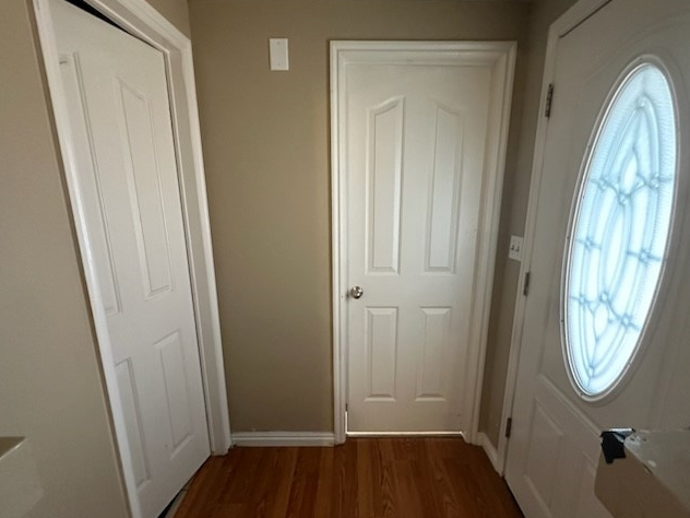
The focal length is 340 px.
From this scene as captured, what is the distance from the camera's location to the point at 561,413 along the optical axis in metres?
1.18

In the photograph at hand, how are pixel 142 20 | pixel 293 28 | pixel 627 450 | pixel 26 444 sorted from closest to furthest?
1. pixel 26 444
2. pixel 627 450
3. pixel 142 20
4. pixel 293 28

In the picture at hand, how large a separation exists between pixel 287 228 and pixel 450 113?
0.97 meters

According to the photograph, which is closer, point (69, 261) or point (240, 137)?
point (69, 261)

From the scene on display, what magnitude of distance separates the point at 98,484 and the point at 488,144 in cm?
197

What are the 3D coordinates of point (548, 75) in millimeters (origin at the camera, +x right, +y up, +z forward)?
(809, 716, 1354)

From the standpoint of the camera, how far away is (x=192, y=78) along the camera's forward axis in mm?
1563

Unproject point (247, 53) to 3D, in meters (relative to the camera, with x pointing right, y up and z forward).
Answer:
(-0.43, 0.91, 1.58)

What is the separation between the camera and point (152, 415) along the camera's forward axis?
1.42 m

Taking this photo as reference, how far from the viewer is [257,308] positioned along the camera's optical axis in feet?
5.88

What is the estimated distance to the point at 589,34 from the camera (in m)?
1.14

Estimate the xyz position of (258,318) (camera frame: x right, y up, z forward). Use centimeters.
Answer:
(-46, -33, 180)

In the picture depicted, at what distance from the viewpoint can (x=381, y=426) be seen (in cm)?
196

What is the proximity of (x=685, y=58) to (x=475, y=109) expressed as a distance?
89 centimetres

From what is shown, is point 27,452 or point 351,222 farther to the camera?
point 351,222

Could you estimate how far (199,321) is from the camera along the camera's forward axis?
1.72m

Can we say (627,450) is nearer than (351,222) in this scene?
Yes

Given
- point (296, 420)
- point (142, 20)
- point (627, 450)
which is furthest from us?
point (296, 420)

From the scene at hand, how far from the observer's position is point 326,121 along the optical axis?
162 centimetres

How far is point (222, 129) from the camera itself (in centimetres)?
163

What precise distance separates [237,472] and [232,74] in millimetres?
1973

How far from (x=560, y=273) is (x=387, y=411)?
1241mm

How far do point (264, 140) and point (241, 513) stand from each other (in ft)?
5.71
